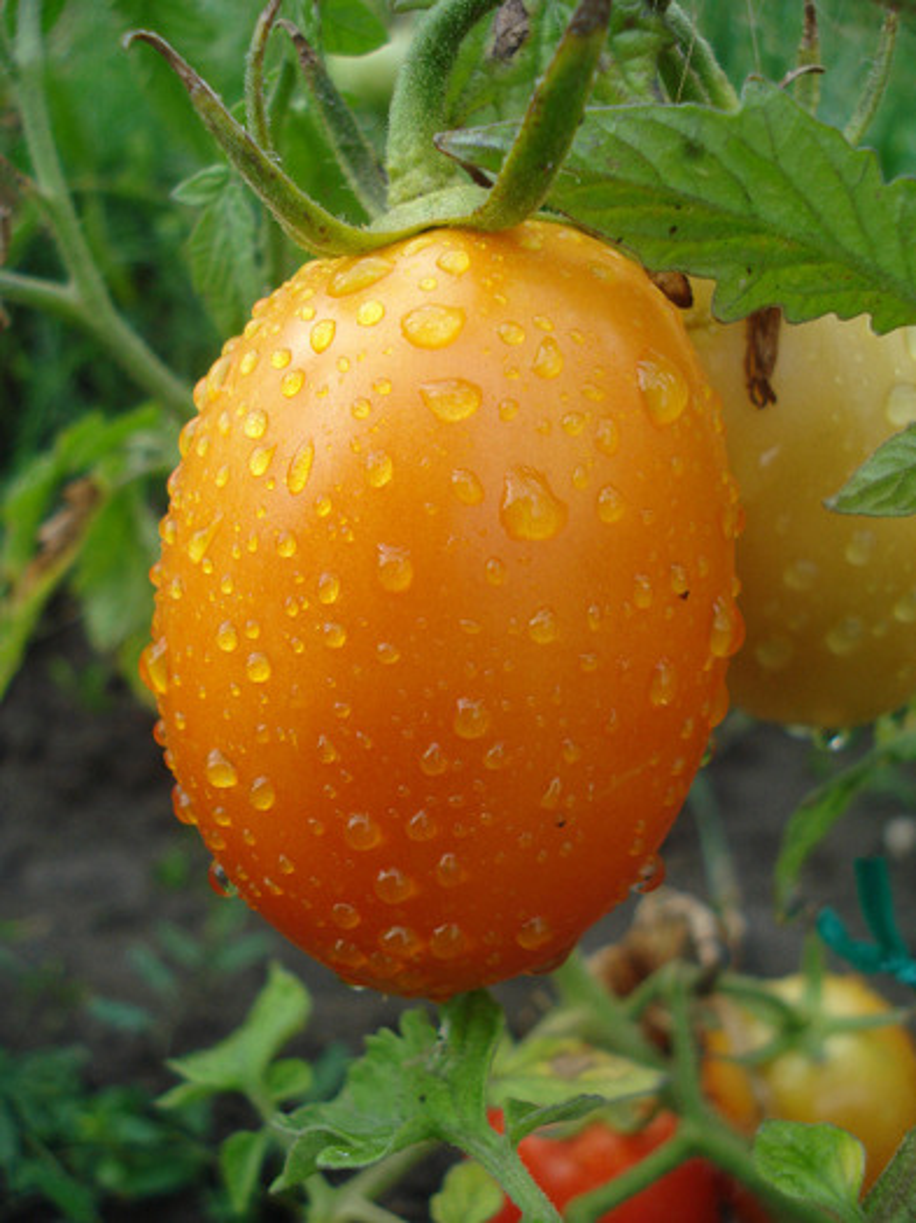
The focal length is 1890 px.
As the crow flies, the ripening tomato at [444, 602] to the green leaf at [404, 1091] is 5.7 centimeters.
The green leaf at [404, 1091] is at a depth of 19.2 centimeters.
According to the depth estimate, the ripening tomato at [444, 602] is 16.4 centimeters from the camera.
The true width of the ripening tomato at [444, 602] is 5.2 centimeters.
